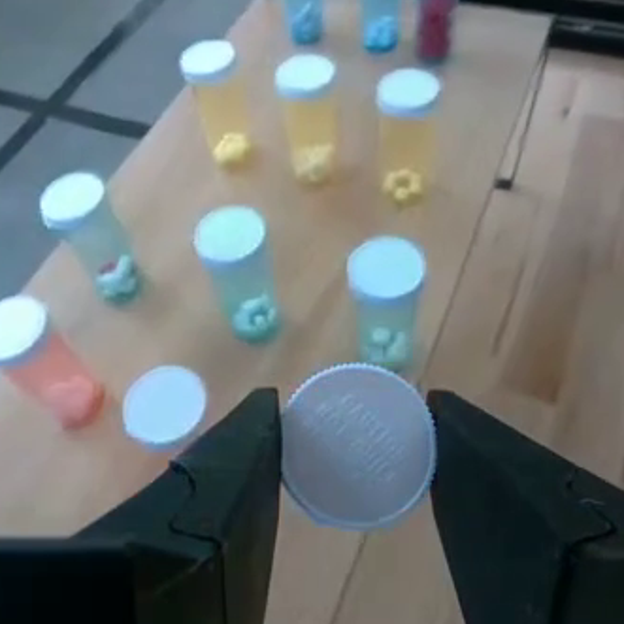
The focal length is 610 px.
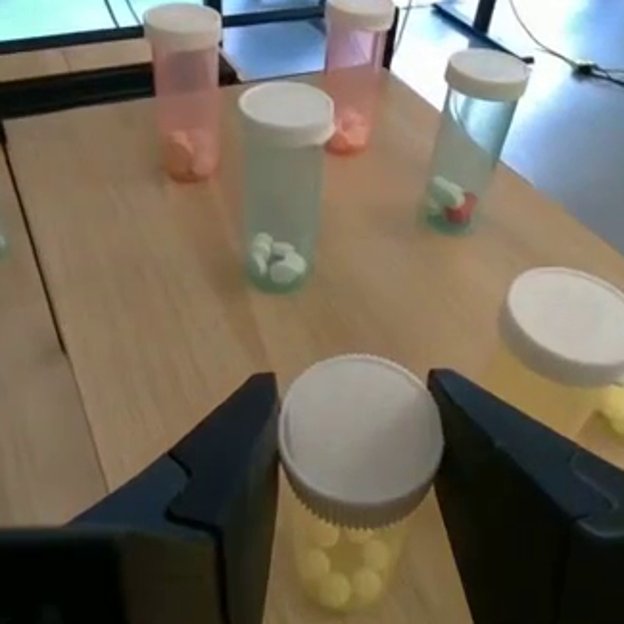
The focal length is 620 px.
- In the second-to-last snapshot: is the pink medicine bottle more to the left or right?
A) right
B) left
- B) left
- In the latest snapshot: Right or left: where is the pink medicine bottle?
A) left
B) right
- A) left
